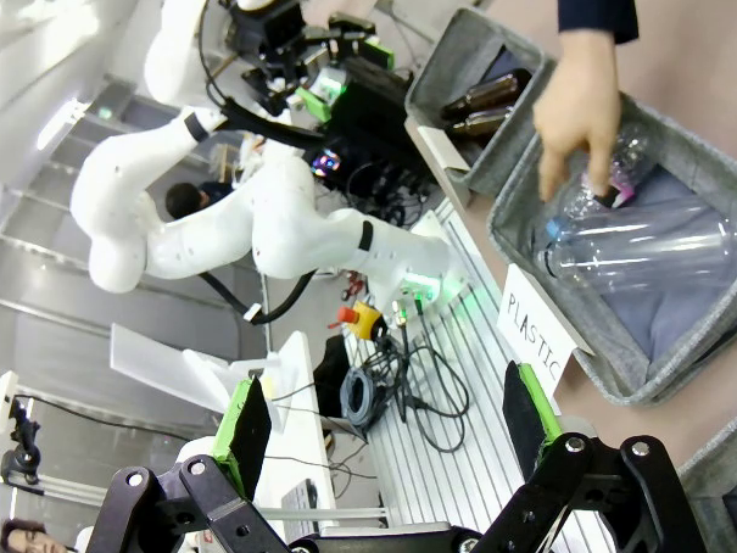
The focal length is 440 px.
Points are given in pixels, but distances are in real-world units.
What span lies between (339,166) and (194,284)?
2127 millimetres

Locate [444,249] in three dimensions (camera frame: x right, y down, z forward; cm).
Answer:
(15.3, -5.6, 89.2)

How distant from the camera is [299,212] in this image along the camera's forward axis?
2.340 feet

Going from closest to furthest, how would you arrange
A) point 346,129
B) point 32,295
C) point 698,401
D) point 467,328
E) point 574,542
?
1. point 698,401
2. point 574,542
3. point 467,328
4. point 346,129
5. point 32,295

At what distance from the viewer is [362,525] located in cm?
79.9

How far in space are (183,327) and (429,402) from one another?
10.711 feet

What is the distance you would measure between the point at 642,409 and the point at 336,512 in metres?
0.602

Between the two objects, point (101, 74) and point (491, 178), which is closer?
point (491, 178)

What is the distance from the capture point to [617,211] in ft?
1.474

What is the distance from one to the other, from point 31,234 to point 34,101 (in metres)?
1.108

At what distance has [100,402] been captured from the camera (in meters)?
2.675

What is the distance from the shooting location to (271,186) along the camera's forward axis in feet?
2.319

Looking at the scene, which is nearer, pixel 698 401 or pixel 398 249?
pixel 698 401

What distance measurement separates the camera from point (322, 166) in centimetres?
258.5

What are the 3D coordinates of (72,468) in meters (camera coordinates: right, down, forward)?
(-1.939, 1.251, 2.265)

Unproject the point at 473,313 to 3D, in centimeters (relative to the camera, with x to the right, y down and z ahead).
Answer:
(19.5, 6.9, 81.3)

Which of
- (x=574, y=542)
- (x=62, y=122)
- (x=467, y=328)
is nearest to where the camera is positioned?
(x=574, y=542)

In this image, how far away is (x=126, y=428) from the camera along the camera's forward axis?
261.2cm

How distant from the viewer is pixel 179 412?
3064 millimetres

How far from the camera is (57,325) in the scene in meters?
2.748

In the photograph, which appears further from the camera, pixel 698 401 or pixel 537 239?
pixel 537 239

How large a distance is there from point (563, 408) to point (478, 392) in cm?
30.3

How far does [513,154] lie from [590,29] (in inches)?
9.55
